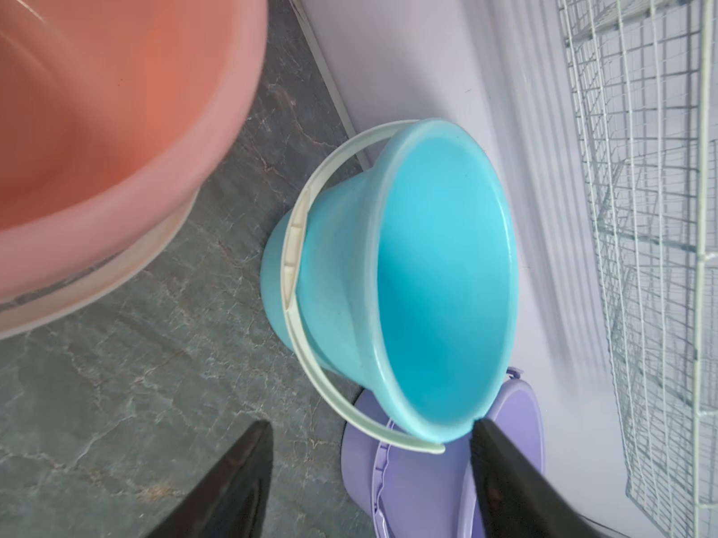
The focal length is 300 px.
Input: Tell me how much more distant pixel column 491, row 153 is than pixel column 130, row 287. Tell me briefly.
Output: Around 0.110 metres, I think.
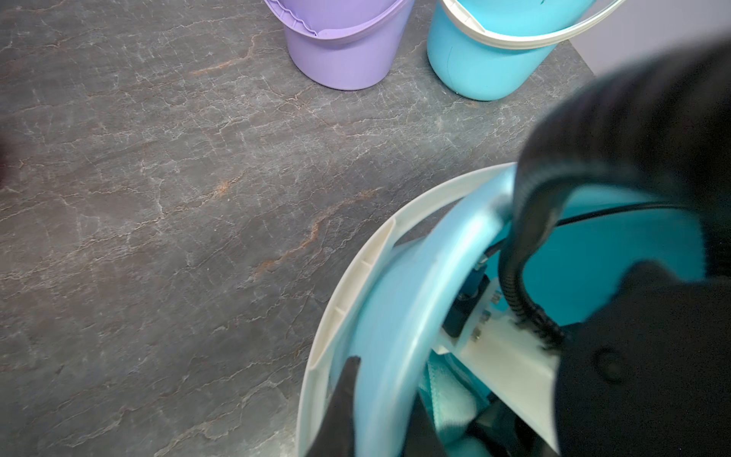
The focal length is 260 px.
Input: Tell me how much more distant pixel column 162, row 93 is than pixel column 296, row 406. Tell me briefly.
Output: Around 0.087 metres, I think.
